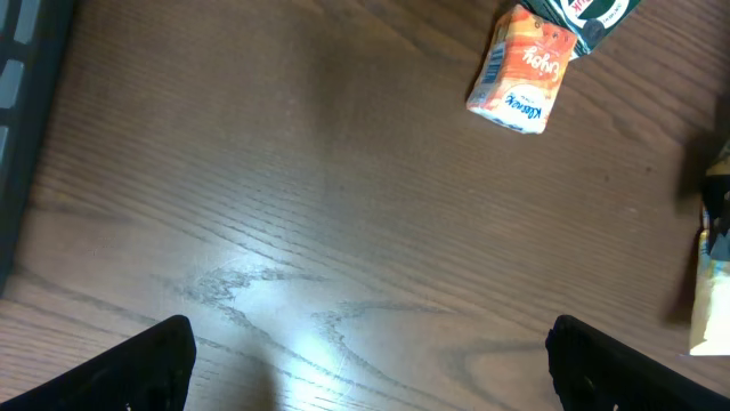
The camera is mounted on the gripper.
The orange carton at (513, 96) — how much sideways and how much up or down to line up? Right 10.0 cm, then up 2.9 cm.
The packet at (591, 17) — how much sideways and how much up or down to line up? Right 15.6 cm, then up 7.8 cm.
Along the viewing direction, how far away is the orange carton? 25.1 cm.
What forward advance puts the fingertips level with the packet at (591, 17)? 21.5 cm.
